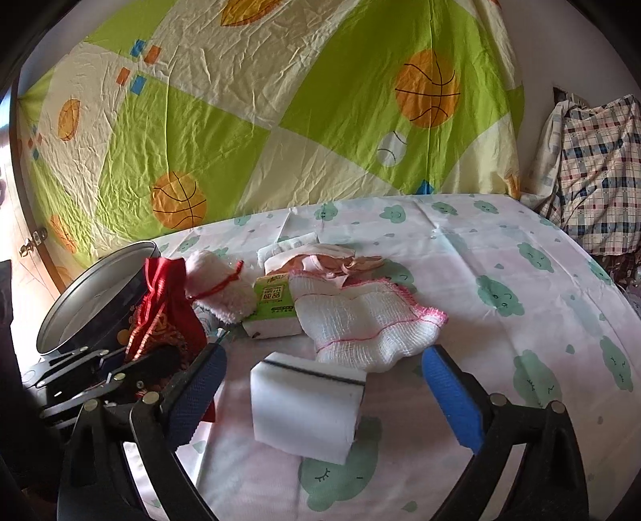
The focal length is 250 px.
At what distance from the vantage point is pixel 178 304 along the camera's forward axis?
14.5 cm

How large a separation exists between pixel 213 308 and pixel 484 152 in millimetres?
531

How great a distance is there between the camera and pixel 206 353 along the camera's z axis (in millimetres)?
97

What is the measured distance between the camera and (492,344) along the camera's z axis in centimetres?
16.2

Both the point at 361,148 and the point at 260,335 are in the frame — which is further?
the point at 361,148

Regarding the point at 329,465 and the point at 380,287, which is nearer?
the point at 329,465

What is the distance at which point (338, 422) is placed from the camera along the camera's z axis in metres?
0.100

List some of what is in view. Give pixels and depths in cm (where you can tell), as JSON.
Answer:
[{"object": "white net cloth", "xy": [360, 320]}, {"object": "patterned sheet", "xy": [280, 100], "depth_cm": 34.5}, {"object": "white sponge block", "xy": [306, 405], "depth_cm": 10.3}, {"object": "checked bag", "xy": [592, 172]}, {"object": "green tissue pack", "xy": [272, 301], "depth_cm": 21.5}]

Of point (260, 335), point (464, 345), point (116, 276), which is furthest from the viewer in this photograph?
point (116, 276)

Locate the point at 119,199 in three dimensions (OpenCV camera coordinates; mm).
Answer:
(-505, -189, 430)

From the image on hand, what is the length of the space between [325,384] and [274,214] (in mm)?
419

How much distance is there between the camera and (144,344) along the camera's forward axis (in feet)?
0.396

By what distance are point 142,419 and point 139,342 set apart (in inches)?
3.88

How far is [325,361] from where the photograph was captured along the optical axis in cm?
14.7

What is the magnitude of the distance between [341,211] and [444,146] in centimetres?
25.0

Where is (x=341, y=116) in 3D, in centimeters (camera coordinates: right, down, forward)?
(3.4, -29.3, 38.2)

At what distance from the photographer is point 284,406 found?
10.6cm

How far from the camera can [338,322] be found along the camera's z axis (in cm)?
16.2
